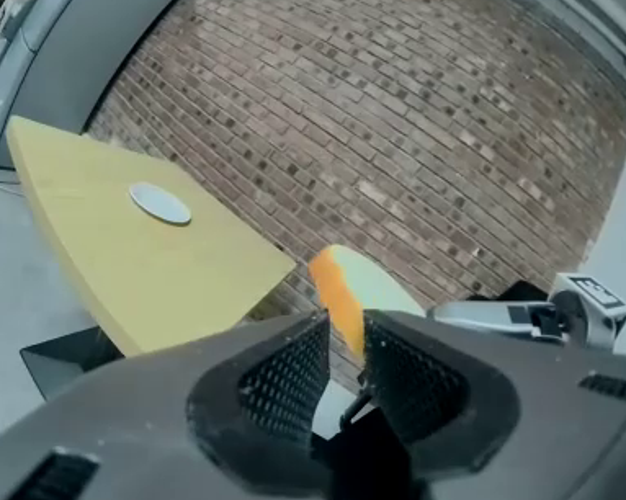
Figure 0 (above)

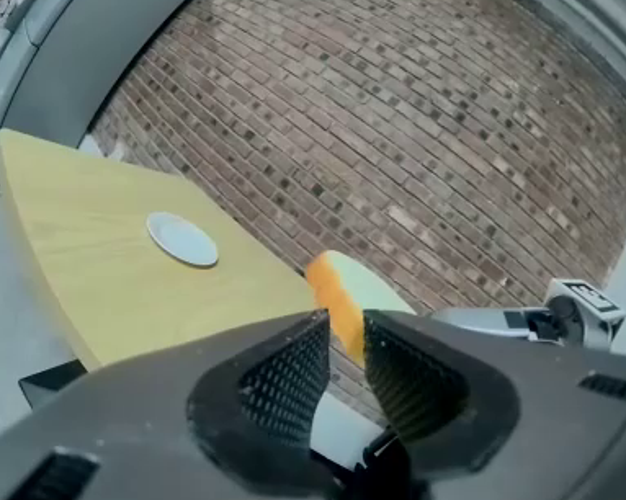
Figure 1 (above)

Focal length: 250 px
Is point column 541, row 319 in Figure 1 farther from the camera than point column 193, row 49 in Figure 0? no
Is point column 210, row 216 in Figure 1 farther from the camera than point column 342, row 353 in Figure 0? no
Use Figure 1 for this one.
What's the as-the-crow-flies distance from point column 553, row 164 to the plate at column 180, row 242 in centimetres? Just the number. 134
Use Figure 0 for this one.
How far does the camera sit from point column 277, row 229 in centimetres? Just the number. 105
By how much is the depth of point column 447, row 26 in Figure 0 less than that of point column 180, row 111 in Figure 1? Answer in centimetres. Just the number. 32
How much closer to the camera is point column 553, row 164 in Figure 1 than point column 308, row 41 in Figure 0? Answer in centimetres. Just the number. 18
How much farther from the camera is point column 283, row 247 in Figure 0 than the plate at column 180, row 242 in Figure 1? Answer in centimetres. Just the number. 57
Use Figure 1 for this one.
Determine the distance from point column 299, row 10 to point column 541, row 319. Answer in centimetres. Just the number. 144
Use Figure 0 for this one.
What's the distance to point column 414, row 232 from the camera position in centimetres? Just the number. 93
